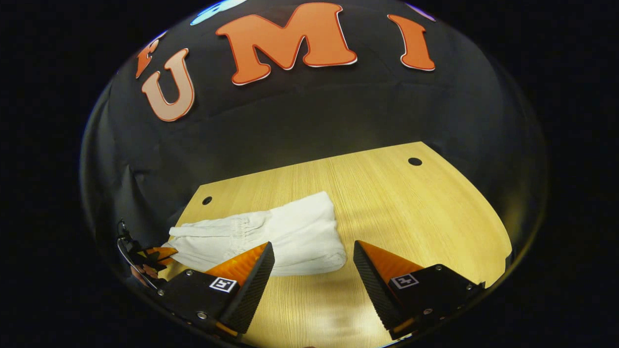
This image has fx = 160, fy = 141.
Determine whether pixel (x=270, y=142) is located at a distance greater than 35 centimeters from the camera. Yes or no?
yes
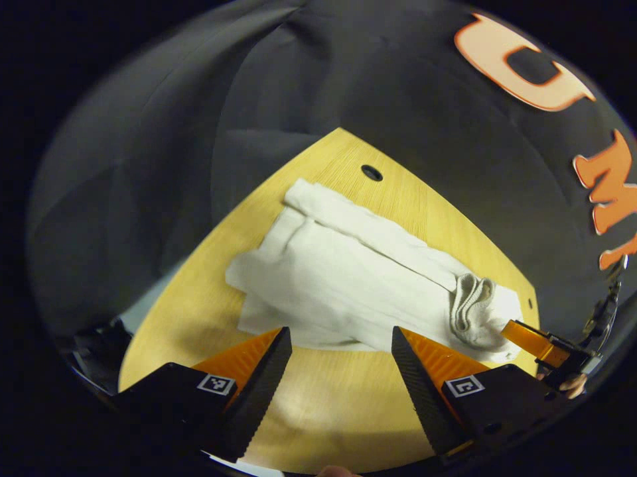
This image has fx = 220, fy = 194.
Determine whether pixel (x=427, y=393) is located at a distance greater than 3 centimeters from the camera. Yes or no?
yes
